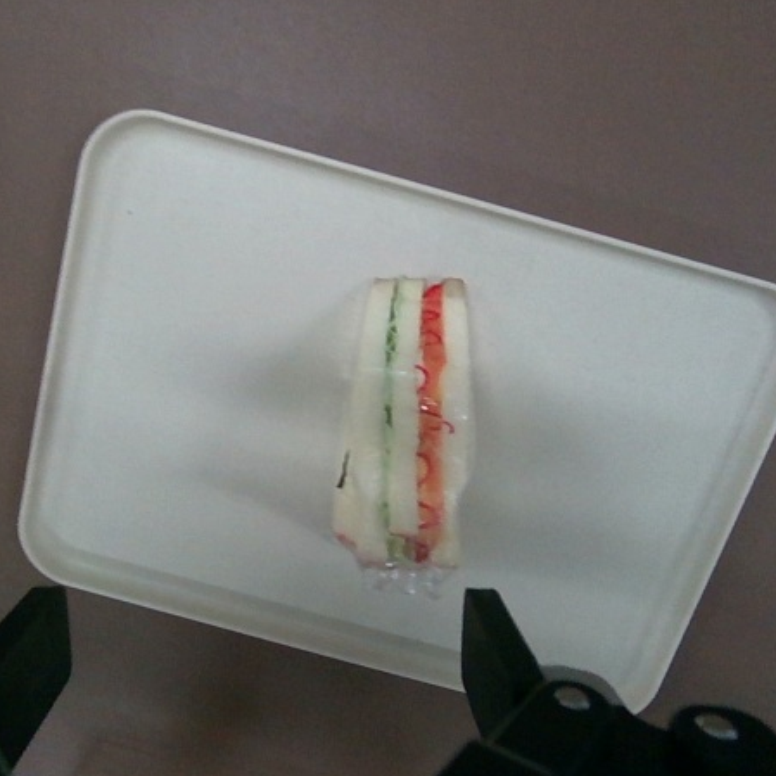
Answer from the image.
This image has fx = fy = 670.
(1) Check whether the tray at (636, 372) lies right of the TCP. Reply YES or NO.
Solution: YES
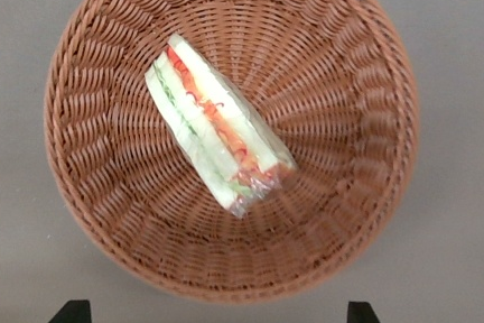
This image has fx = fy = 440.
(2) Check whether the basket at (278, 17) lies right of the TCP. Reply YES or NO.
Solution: YES
